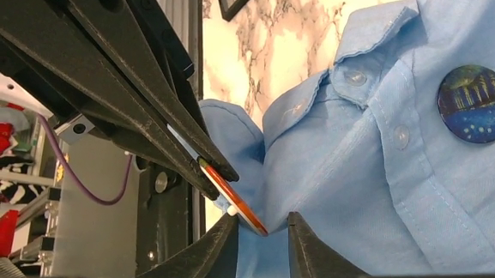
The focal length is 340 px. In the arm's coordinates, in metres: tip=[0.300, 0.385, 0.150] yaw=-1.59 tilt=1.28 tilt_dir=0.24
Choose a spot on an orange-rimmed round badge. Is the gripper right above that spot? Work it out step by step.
Orange-rimmed round badge: at (224, 188)
Where the gripper would land: (357, 238)
Error right in the picture ≈ 0.004 m
Error up in the picture ≈ 0.008 m
Picture right, in the arm's axes = (cos(yaw), sin(yaw)) = (cos(-1.59), sin(-1.59)) = (-0.019, -1.000)
Picture up, in the arm's axes = (-sin(yaw), cos(yaw)) = (1.000, -0.019)
Move = error right × picture right + error up × picture up = 0.004 × (-0.019, -1.000) + 0.008 × (1.000, -0.019) = (0.008, -0.004) m
Goal = tip + move = (0.300, 0.385) + (0.008, -0.004) = (0.308, 0.381) m
Distance to move = √(0.008² + (-0.004)²) = 0.009 m
Lined up (within 0.02 m)? 0.009 < 0.02, so yes
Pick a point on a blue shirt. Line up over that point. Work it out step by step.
Blue shirt: at (355, 151)
Where the gripper would land: (357, 238)
Error right in the picture ≈ 0.016 m
Error up in the picture ≈ 0.047 m
Picture right, in the arm's axes = (cos(yaw), sin(yaw)) = (cos(-1.59), sin(-1.59)) = (-0.019, -1.000)
Picture up, in the arm's axes = (-sin(yaw), cos(yaw)) = (1.000, -0.019)
Move = error right × picture right + error up × picture up = 0.016 × (-0.019, -1.000) + 0.047 × (1.000, -0.019) = (0.047, -0.017) m
Goal = tip + move = (0.300, 0.385) + (0.047, -0.017) = (0.347, 0.368) m
Distance to move = √(0.047² + (-0.017)²) = 0.050 m
Already lined up (within 0.02 m)? 0.050 ≥ 0.02, so no
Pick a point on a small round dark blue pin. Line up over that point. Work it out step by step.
Small round dark blue pin: at (475, 96)
Where the gripper would land: (357, 238)
Error right in the picture ≈ 0.077 m
Error up in the picture ≈ 0.085 m
Picture right, in the arm's axes = (cos(yaw), sin(yaw)) = (cos(-1.59), sin(-1.59)) = (-0.019, -1.000)
Picture up, in the arm's axes = (-sin(yaw), cos(yaw)) = (1.000, -0.019)
Move = error right × picture right + error up × picture up = 0.077 × (-0.019, -1.000) + 0.085 × (1.000, -0.019) = (0.084, -0.079) m
Goal = tip + move = (0.300, 0.385) + (0.084, -0.079) = (0.384, 0.306) m
Distance to move = √(0.084² + (-0.079)²) = 0.115 m
Already lined up (within 0.02 m)? 0.115 ≥ 0.02, so no
